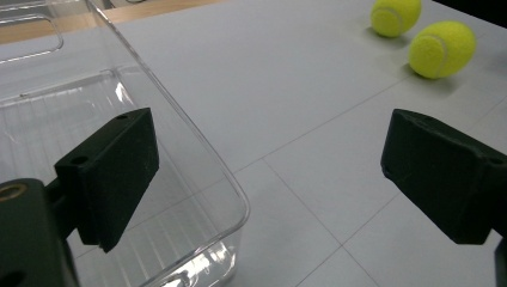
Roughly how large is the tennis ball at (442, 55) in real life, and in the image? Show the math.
True span ≈ 6.3 cm
Edges: (442, 22), (442, 77)
Span in the image = 77 - 22 = 55 px
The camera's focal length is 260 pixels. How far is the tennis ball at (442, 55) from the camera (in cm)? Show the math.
Distance = focal length × true span / span in the image = 260 × 6.3 / 55 = 29.8 cm
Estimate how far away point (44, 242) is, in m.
0.047
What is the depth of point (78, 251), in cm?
16.0
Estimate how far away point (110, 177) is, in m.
0.069
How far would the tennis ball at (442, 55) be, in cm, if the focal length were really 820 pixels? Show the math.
Distance = focal length × true span / span in the image = 820 × 6.3 / 55 = 93.9 cm
